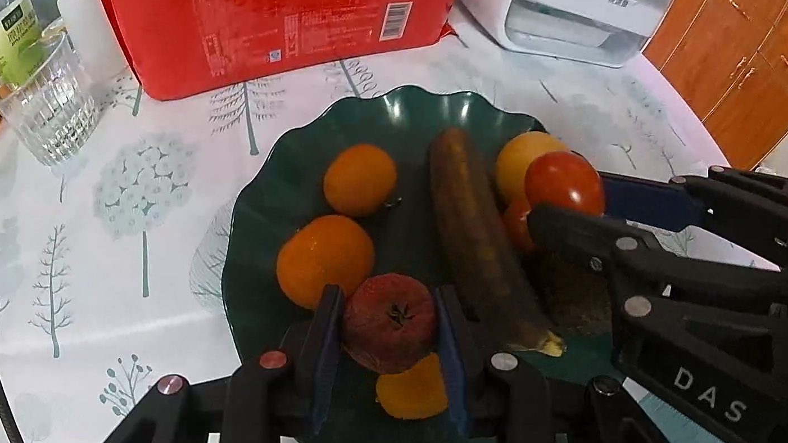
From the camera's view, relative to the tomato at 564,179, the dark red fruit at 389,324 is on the left.
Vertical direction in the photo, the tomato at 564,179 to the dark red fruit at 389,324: down.
